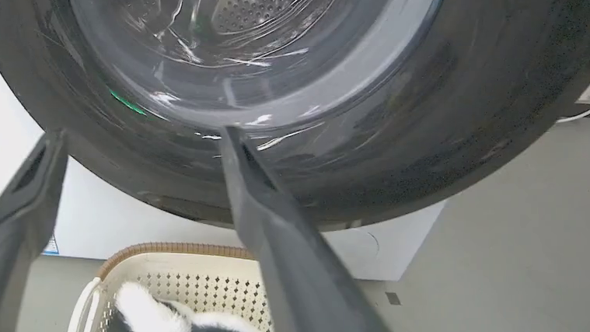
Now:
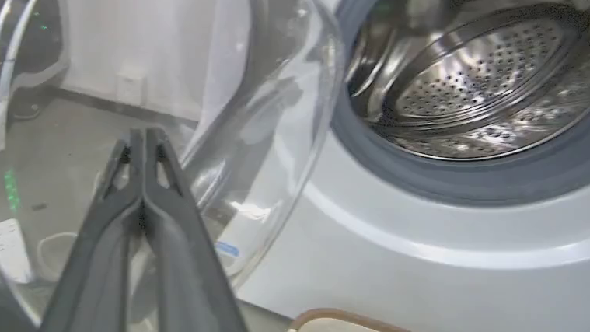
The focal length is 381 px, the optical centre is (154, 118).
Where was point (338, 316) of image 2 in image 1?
[147, 250]
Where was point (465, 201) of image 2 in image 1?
[244, 105]
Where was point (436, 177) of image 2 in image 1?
[213, 85]
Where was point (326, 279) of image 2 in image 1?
[144, 215]
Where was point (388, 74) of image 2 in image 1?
out of view
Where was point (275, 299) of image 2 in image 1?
[107, 248]
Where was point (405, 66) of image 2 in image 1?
out of view
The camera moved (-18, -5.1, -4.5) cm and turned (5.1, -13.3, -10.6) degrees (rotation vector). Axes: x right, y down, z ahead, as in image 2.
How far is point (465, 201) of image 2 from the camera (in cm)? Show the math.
Match in image 1: (244, 105)
Lens distortion: too large to triangulate
Depth ≈ 45.3 cm
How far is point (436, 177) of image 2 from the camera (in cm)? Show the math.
Match in image 1: (213, 85)
Lens distortion: too large to triangulate
Depth ≈ 46.2 cm
